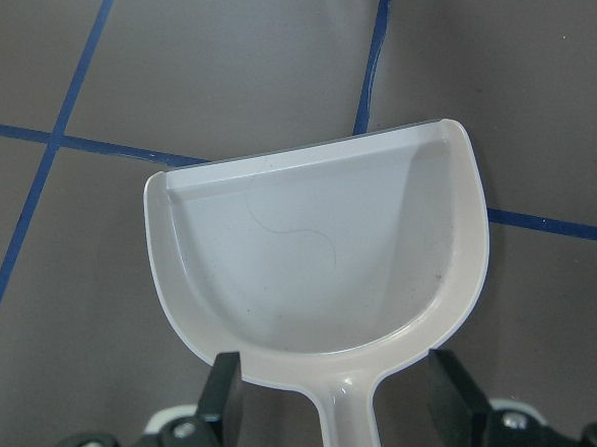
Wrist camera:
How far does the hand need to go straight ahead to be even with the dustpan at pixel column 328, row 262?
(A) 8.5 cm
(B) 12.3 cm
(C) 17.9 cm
C
